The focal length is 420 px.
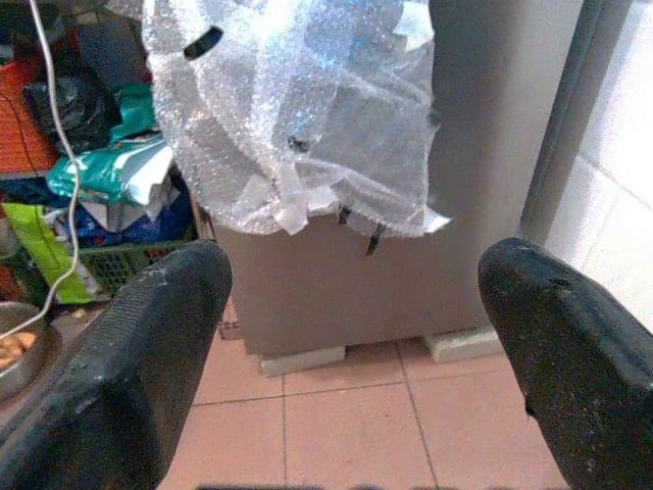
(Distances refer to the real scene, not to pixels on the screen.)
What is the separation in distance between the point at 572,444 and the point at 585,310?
23mm

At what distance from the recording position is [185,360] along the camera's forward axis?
0.254 feet

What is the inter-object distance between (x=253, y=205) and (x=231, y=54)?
0.203 m

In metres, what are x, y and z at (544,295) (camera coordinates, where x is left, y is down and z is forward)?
(-0.040, 0.010, 0.078)

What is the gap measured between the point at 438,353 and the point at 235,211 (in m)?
0.606

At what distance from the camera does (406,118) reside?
1.890ft

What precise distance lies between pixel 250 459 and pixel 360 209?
0.572 metres

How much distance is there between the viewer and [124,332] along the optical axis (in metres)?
0.064

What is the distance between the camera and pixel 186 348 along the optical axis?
0.256ft

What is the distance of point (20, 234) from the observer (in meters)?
0.970

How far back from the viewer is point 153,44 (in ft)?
1.666

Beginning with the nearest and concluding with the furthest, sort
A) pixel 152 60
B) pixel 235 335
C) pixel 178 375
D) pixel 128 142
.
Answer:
1. pixel 178 375
2. pixel 152 60
3. pixel 128 142
4. pixel 235 335

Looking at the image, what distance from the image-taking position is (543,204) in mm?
851

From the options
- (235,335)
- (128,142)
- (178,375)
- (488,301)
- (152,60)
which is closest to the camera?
(178,375)

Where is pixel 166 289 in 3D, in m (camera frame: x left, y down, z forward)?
(0.029, 0.008, 0.075)

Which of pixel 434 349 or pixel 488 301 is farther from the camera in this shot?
pixel 434 349

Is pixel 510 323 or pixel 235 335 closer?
pixel 510 323

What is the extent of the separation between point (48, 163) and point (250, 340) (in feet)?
1.833

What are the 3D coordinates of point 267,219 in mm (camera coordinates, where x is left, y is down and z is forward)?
(89, -33, 609)

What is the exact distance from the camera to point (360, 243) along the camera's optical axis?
2.420 feet

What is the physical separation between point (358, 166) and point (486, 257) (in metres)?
0.494

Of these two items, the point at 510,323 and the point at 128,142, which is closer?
the point at 510,323

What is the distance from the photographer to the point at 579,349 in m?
0.068
